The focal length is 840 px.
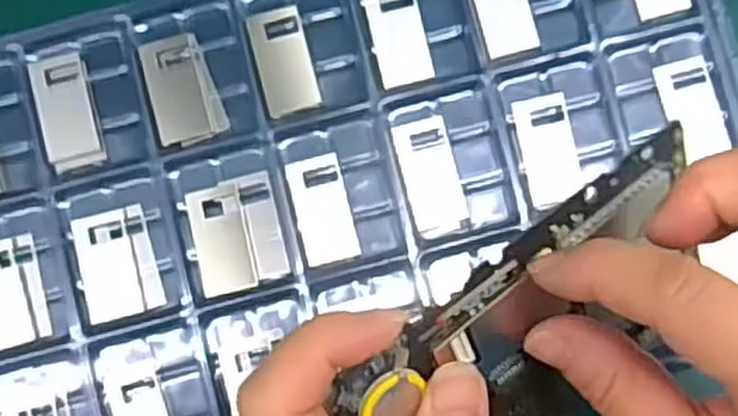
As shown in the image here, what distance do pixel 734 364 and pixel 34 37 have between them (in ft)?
1.032

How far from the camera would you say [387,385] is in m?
0.207

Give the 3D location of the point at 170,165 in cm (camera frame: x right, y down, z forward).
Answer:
(-8.1, -1.7, 35.9)

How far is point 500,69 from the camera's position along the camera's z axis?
34.8 centimetres

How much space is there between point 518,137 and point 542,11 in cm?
5.4

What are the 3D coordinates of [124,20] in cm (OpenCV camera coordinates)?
(-10.0, -7.7, 36.9)

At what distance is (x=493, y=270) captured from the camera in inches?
8.45

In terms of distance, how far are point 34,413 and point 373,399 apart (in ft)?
0.667

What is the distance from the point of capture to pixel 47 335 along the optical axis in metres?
0.359

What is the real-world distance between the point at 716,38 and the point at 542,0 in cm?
7.3

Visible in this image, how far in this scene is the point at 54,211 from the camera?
14.28 inches

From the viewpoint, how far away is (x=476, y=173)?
34.4 cm

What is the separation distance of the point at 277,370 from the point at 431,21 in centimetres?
20.7

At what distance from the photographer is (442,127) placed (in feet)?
1.145

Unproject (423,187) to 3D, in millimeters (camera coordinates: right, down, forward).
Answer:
(23, -8, 346)

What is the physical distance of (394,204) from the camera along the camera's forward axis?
34.6 centimetres

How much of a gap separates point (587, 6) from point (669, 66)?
0.139 feet

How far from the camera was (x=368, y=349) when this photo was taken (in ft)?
0.654
